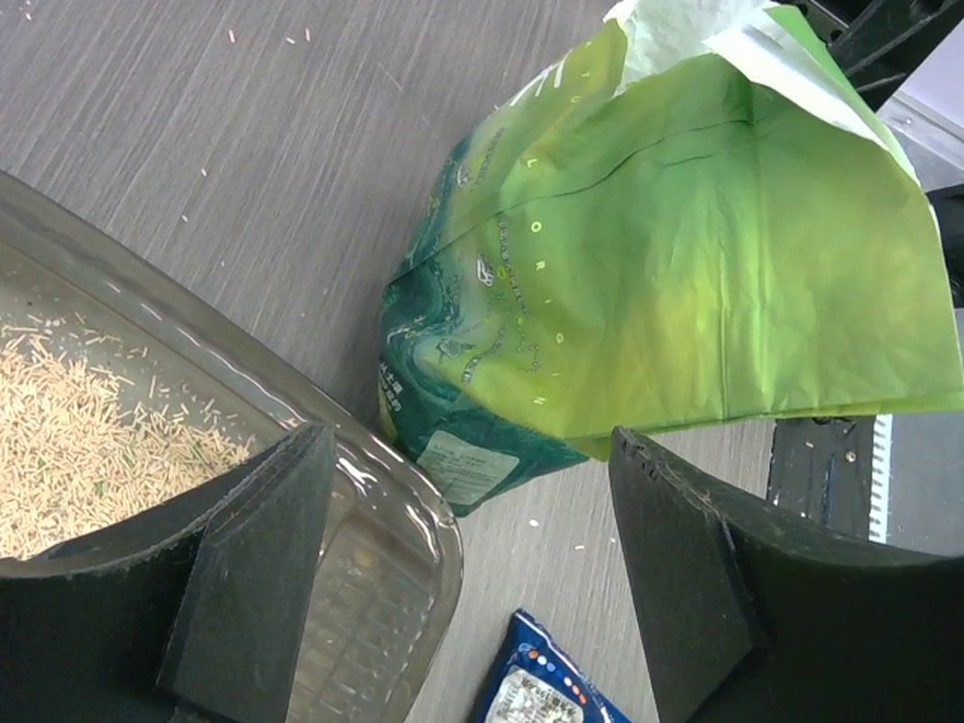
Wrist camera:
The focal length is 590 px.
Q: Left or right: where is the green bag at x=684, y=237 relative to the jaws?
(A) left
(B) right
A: B
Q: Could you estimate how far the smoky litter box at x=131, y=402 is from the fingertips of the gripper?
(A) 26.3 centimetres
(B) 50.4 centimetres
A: A
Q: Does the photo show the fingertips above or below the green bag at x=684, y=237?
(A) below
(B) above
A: A
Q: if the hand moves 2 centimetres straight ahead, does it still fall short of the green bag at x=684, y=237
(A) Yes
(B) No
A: A
